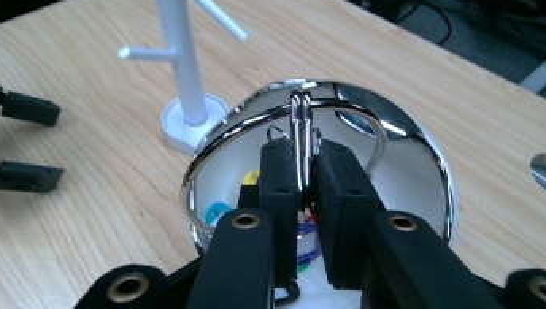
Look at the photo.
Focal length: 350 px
Query: Point to a shiny bowl. Write 'can't see it' for anything that's not in the picture.
Result: <416, 164>
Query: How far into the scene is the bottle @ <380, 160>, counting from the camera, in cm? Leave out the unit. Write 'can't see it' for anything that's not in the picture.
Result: can't see it
Query: hey which is further back, point <183, 255> or point <224, 160>
Result: point <183, 255>
